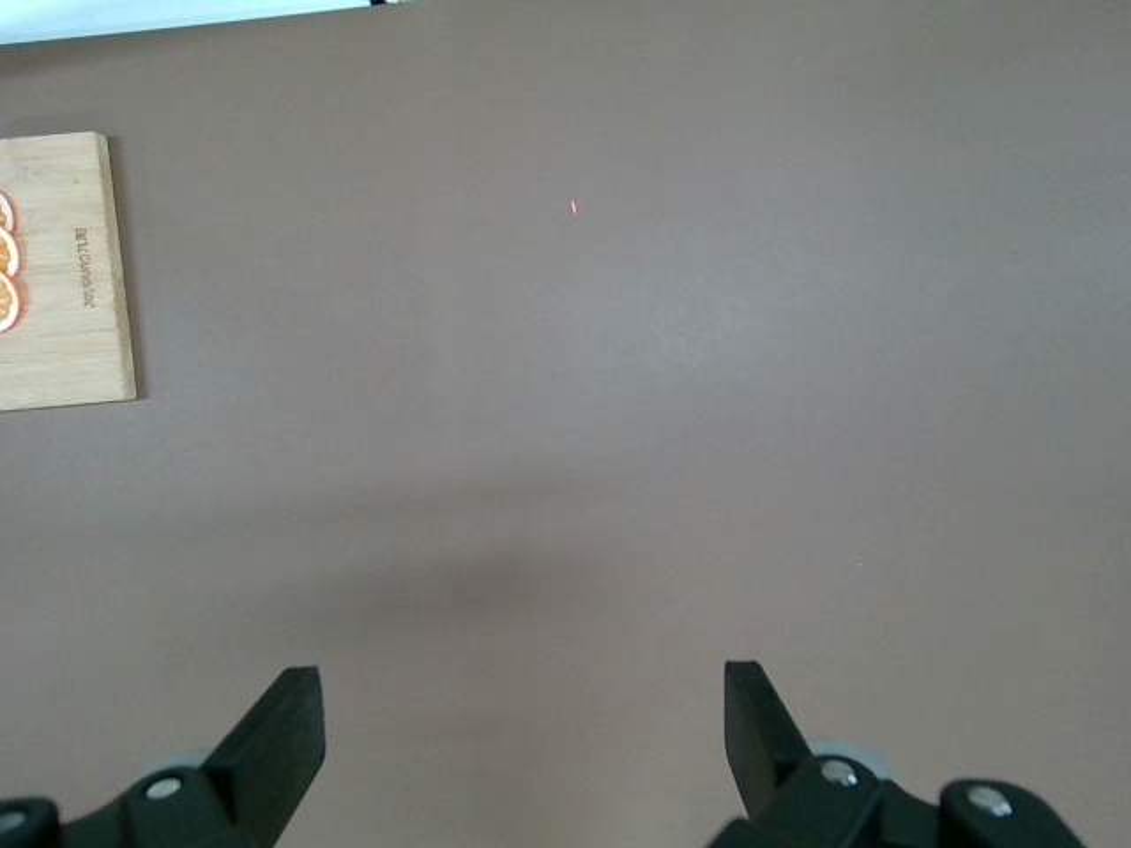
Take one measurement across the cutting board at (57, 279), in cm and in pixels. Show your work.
Physical span ≈ 23.8 cm
Opposite edges: (46, 137), (68, 403)
Span in pixels = √((68 − 46)² + (403 − 137)²) = 267 px
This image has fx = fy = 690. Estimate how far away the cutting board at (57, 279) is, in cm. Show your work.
Distance = focal length × physical span ÷ span in pixels = 690 × 23.8 ÷ 267 = 61.5 cm
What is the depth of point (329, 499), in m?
0.64
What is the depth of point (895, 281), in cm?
61.5
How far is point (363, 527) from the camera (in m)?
0.64
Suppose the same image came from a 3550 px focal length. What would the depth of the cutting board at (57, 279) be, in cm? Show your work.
Distance = focal length × physical span ÷ span in pixels = 3550 × 23.8 ÷ 267 = 316.4 cm
